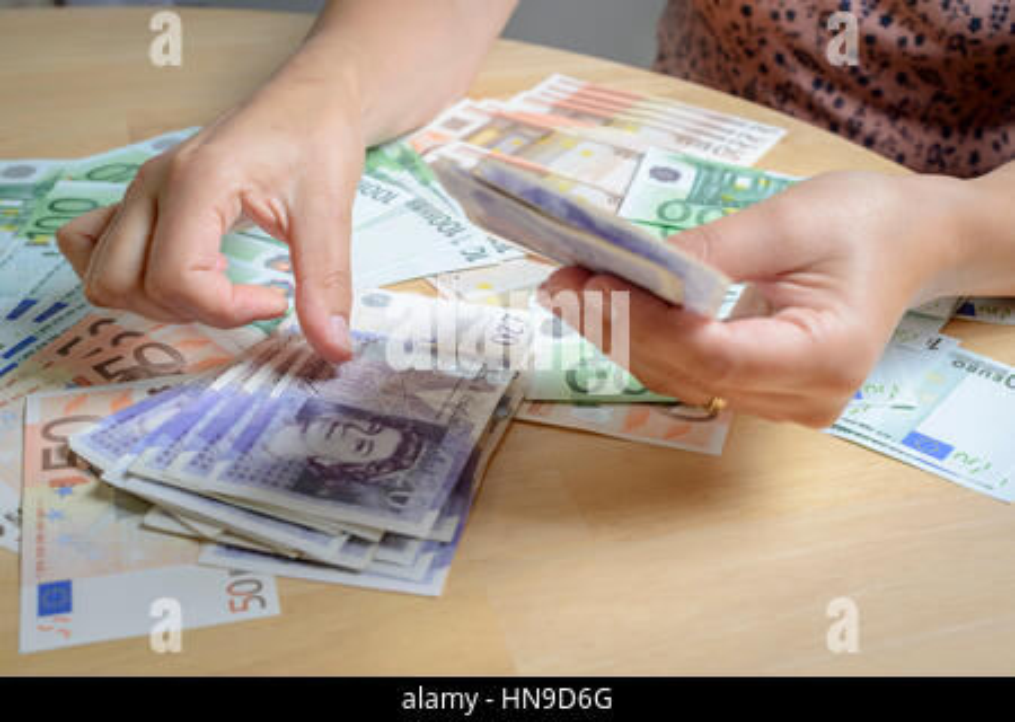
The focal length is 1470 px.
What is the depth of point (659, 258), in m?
0.499
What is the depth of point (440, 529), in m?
0.580
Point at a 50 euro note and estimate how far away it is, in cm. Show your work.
Pixel: (107, 542)
Edge pixels: (25, 407), (188, 628)
Size in pixels = √((188 − 25)² + (628 − 407)²) = 275 px
Physical size ≈ 10.5 cm
Distance = focal length × physical size / size in pixels = 1470 × 10.5 / 275 = 56.1 cm
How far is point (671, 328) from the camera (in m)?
0.549
